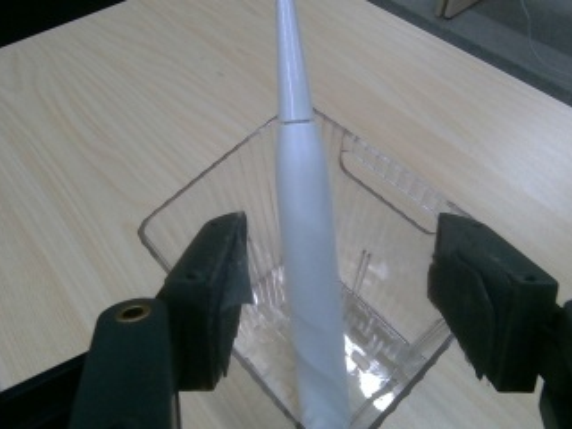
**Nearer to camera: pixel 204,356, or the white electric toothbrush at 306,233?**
pixel 204,356

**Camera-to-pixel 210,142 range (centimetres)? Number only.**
32.2

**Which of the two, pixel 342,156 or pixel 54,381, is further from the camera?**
pixel 342,156

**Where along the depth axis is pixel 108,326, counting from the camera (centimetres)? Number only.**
6.4

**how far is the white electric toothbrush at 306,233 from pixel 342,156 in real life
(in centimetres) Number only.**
3.8

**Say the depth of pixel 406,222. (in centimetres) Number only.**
16.2

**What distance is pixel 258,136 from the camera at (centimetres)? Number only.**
16.8

